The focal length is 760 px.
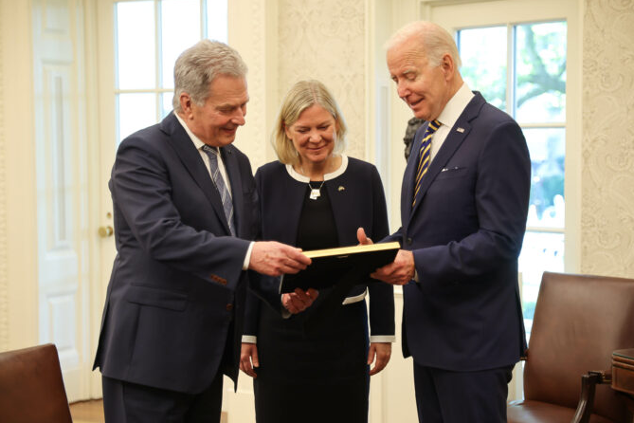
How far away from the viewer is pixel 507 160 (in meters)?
2.07

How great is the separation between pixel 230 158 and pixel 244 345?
0.66m

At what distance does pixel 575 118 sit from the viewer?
11.9ft

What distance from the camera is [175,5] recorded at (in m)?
4.87

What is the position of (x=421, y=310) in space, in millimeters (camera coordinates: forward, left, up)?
(2218, -303, -288)

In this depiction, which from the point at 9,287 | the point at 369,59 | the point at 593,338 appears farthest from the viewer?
the point at 9,287

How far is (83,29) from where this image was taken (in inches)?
198

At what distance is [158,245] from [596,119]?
2258mm

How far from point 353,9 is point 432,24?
1.92 meters

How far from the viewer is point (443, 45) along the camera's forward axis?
7.25ft

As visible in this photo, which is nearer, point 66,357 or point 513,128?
point 513,128

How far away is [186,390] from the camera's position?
204 cm

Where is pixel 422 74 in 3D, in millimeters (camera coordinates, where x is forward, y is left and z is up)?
(2202, -303, 394)

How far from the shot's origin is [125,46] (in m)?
5.03

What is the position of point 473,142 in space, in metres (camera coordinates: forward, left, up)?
(2.12, -0.43, 0.19)

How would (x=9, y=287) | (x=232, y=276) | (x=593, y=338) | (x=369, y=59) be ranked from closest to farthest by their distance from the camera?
(x=232, y=276) → (x=593, y=338) → (x=369, y=59) → (x=9, y=287)

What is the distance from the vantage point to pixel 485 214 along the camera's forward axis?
2073 millimetres

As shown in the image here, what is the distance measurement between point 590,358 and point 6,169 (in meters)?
3.64

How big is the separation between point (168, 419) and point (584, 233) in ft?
7.27

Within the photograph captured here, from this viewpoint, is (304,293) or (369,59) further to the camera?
(369,59)

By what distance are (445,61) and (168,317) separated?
1.07 metres

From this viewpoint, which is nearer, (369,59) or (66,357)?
(369,59)

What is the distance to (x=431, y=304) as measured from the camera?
7.18 feet
